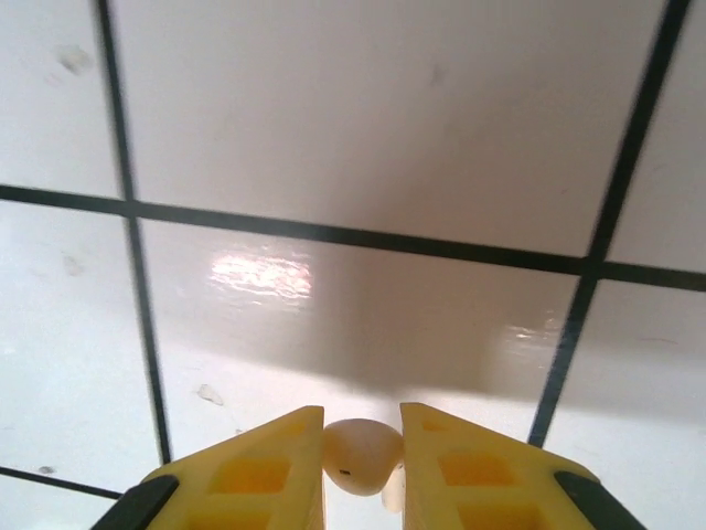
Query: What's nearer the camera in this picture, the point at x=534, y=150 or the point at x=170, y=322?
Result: the point at x=534, y=150
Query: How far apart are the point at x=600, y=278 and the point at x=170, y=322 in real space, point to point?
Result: 9.9 centimeters
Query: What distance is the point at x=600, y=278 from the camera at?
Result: 8.6 centimeters
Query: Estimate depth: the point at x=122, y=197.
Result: 9.8 centimeters
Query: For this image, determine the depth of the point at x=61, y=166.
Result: 9.7 centimeters
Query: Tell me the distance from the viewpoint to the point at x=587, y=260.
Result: 8.5 centimeters
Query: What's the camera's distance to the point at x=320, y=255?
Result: 9.5 centimeters
